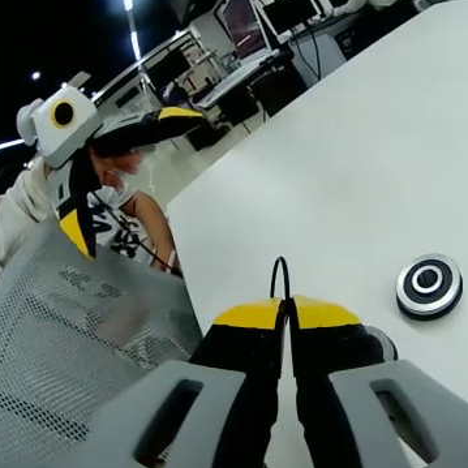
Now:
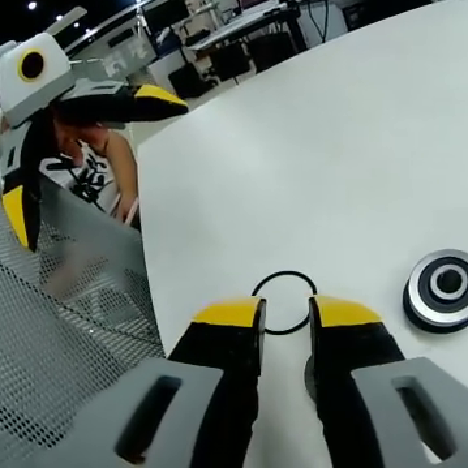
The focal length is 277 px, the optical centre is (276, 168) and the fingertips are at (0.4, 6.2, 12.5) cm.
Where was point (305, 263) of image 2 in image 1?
[317, 279]
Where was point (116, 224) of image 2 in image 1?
[157, 274]
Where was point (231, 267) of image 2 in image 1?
[262, 293]
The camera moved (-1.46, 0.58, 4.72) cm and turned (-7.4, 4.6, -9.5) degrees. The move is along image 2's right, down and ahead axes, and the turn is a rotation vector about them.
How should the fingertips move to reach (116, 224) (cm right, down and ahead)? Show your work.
Match in image 1: (157, 274)
Lens distortion: too large to triangulate
Estimated depth: about 25.9 cm
Right of the camera: about -17.3 cm
Down from the camera: about 6.1 cm
Offset = (right, down, depth) - fingertips = (-17.3, 6.1, 25.9) - (0.4, 6.2, 12.5) = (-17.7, -0.1, 13.4) cm
Between the fingers? no
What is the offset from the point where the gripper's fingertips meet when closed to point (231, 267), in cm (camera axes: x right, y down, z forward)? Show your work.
Match in image 1: (262, 293)
Lens distortion: too large to triangulate
Estimated depth: about 18.9 cm
Right of the camera: about -3.3 cm
Down from the camera: about 7.2 cm
Offset = (right, down, depth) - fingertips = (-3.3, 7.2, 18.9) - (0.4, 6.2, 12.5) = (-3.7, 1.0, 6.4) cm
Between the fingers? no
